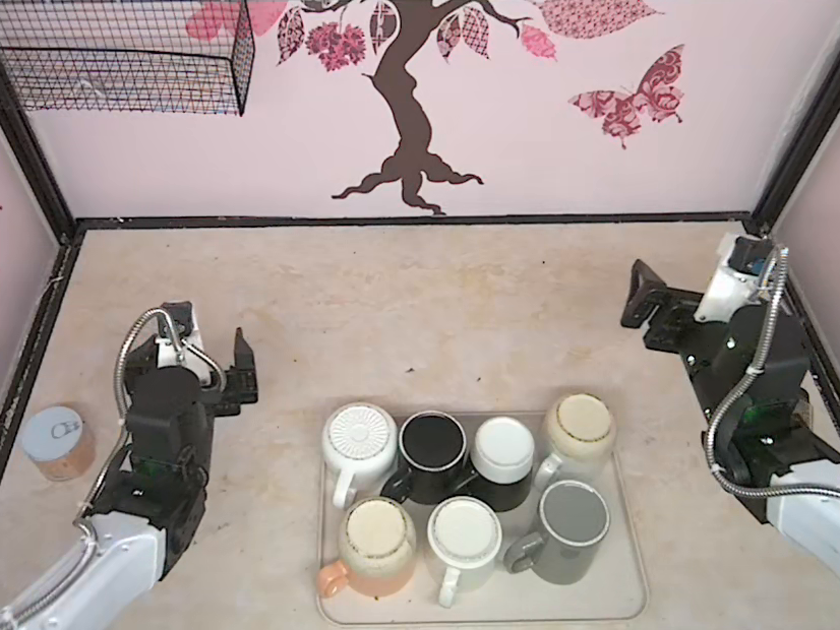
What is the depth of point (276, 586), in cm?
85.3
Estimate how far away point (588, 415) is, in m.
0.90
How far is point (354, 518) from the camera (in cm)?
81.4
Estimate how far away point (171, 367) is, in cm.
71.1
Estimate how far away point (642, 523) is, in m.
0.91
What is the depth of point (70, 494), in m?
0.93
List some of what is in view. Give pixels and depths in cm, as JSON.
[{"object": "white ribbed-bottom mug", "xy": [360, 441], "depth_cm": 88.0}, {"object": "peach orange mug", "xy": [378, 534], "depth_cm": 80.1}, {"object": "translucent plastic tray", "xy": [613, 587], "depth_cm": 85.5}, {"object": "cream beige mug", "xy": [579, 427], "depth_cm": 88.9}, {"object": "orange tin can", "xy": [56, 439], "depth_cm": 91.9}, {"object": "grey mug", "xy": [575, 517], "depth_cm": 79.2}]
